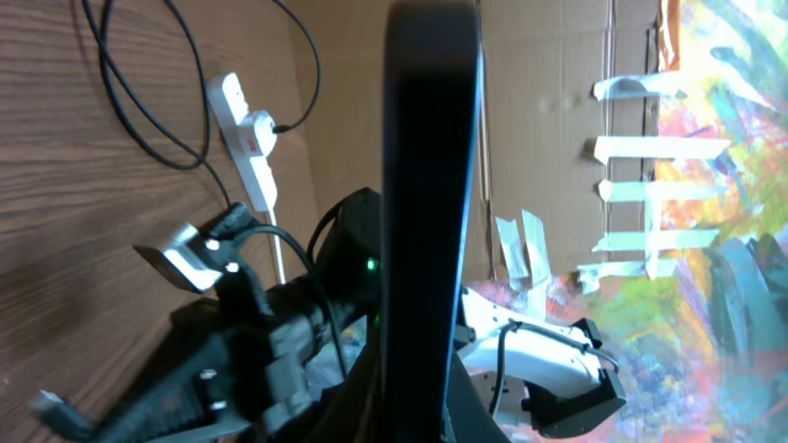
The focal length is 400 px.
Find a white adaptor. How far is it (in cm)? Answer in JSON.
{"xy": [248, 127], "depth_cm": 51.8}
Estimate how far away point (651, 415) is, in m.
1.18
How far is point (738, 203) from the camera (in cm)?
101.5
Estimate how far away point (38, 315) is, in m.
0.25
